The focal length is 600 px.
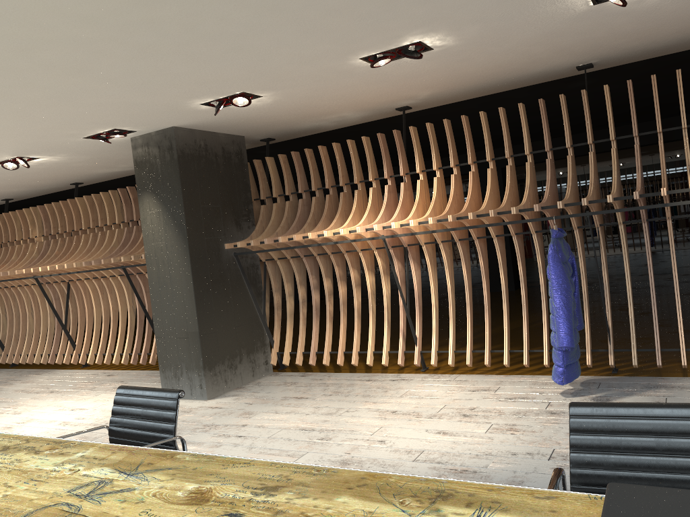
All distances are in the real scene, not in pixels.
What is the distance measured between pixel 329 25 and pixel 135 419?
98.7 inches

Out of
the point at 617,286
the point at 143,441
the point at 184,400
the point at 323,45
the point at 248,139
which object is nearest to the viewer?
the point at 143,441

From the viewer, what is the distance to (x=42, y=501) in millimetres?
1887

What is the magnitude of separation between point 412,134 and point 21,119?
3.57 m

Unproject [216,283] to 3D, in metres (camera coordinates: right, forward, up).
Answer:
(-1.35, 6.30, -0.37)

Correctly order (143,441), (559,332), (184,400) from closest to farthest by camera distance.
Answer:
(143,441), (559,332), (184,400)

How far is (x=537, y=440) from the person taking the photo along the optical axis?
3907 millimetres

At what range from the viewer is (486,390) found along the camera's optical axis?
519cm

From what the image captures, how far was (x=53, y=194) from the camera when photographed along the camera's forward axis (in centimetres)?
1117

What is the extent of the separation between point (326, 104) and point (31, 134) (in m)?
2.79

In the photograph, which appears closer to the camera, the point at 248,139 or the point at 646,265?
the point at 248,139

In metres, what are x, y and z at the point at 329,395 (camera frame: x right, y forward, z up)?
(-0.15, 5.65, -1.39)

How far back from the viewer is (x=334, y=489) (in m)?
1.72

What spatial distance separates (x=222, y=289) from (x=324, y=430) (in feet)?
7.56

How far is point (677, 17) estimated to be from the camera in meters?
4.36

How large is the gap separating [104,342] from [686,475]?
8273 millimetres

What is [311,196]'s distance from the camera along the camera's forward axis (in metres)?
14.4

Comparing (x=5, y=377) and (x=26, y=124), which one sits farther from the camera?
(x=5, y=377)

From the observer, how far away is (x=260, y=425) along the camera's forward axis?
16.2 ft

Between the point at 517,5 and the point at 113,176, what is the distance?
22.7 feet

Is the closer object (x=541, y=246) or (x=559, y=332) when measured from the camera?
(x=559, y=332)

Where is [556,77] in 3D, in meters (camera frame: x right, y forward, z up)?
(2.05, 5.81, 1.66)

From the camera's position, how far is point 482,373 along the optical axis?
5836 millimetres
